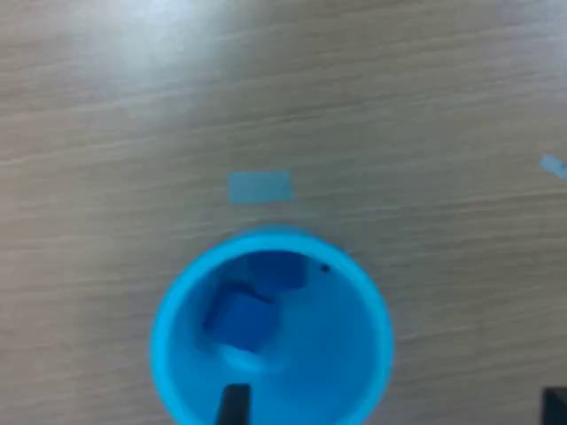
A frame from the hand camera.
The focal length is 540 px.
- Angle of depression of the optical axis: 80°
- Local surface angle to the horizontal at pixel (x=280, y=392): 88°
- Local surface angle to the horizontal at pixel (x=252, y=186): 0°
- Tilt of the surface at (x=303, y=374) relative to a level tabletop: 82°
